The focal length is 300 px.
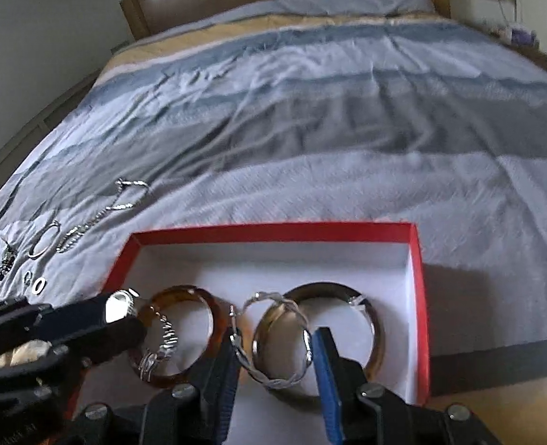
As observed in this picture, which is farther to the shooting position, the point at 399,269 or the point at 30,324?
the point at 399,269

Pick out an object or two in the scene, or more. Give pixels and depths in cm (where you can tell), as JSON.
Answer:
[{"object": "twisted hoop", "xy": [277, 342]}, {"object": "red box", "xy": [272, 231], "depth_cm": 18.5}]

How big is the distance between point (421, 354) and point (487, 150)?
229 millimetres

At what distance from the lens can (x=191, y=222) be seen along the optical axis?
0.26 m

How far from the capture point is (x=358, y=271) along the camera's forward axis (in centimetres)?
17.9

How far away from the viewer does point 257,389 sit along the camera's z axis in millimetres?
148

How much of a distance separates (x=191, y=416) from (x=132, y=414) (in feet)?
0.06

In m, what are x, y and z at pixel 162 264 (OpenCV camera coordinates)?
(-0.090, 0.032, 0.223)

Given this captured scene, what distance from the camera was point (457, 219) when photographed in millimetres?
185

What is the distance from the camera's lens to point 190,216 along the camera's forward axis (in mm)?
269

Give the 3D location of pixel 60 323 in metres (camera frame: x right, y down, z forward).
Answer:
(-0.120, 0.052, 0.126)

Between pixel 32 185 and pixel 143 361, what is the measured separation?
632 millimetres

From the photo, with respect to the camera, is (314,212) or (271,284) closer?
(271,284)

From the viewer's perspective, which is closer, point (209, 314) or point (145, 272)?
point (209, 314)

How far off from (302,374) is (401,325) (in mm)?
62

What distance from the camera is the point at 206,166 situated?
32.0cm

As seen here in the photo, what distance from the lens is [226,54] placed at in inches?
31.54

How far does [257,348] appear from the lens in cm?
15.7
